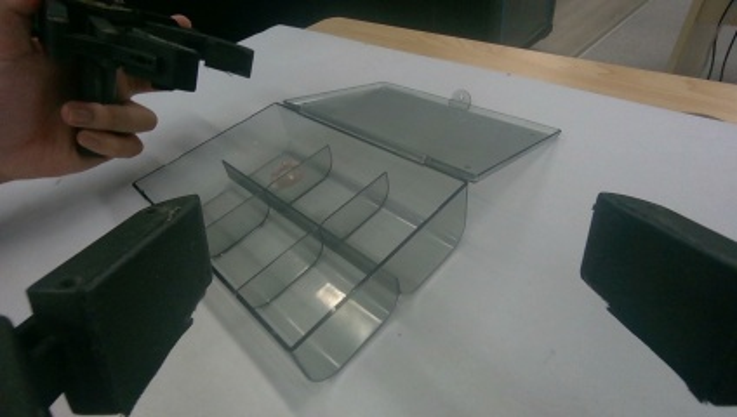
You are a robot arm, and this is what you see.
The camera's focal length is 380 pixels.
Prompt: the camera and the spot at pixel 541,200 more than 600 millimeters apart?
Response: no

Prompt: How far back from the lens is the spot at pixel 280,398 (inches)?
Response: approx. 7.0 inches

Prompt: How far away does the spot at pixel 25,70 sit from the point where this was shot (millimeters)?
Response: approx. 243 millimeters

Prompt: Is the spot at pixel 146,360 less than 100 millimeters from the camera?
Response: yes

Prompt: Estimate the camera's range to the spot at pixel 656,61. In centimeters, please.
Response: approx. 163.2 centimeters

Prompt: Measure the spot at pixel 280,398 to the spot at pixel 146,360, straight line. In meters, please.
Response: approx. 0.128 meters

